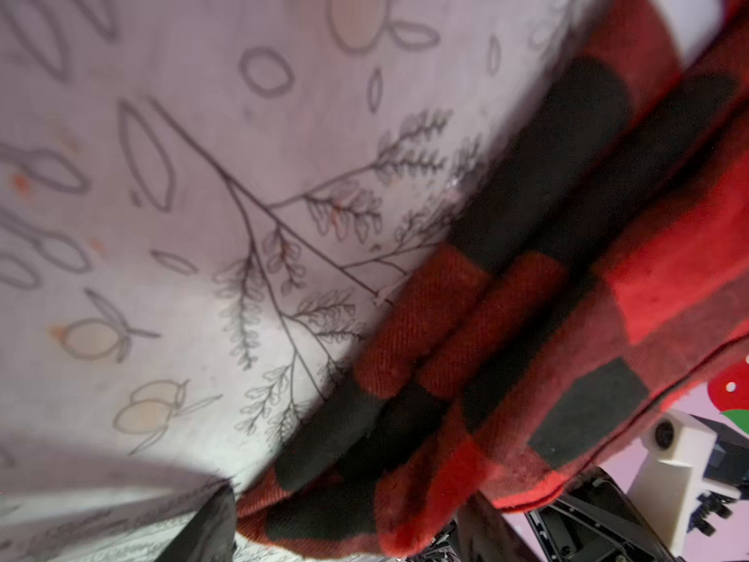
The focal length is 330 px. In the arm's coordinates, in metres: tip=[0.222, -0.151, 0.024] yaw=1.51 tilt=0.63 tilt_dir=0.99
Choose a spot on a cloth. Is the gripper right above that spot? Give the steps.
Cloth: at (640, 248)
Where the gripper would land: (347, 501)
Gap right in the picture ≈ 0.056 m
Gap up in the picture ≈ 0.068 m
Picture right, in the arm's axes = (cos(yaw), sin(yaw)) = (cos(1.51), sin(1.51)) = (0.061, 0.998)
Picture up, in the arm's axes = (-sin(yaw), cos(yaw)) = (-0.998, 0.061)
Move = gap right * picture right + gap up * picture up = 0.056 * (0.061, 0.998) + 0.068 * (-0.998, 0.061) = (-0.064, 0.060) m
Goal = tip + move = (0.222, -0.151) + (-0.064, 0.060) = (0.158, -0.091) m
Length of the move = sqrt((-0.064)^2 + 0.060^2) = 0.088 m
Lined up (within 0.02 m)? 0.088 >= 0.02, so no
